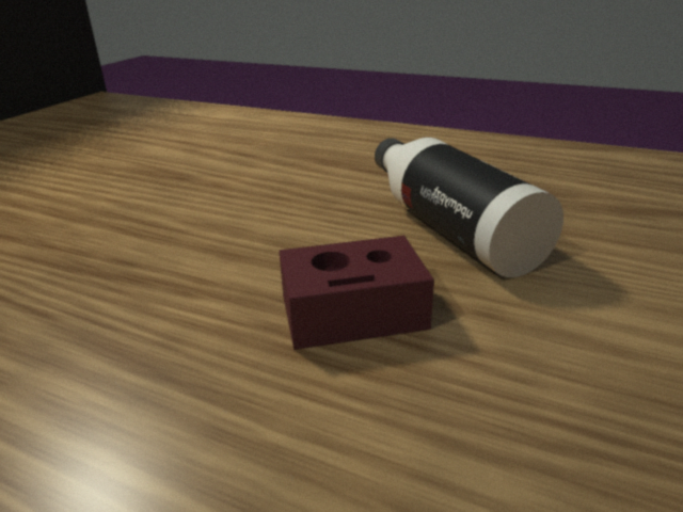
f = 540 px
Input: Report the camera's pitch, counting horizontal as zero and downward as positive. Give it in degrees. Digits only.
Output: 30
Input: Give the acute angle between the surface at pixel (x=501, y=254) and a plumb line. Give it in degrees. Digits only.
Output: 0
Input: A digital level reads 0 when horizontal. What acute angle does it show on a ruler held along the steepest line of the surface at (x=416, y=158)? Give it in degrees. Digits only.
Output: 40
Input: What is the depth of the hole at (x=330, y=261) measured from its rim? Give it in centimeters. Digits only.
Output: 1.1
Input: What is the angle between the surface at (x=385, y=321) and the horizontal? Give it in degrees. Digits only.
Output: 90
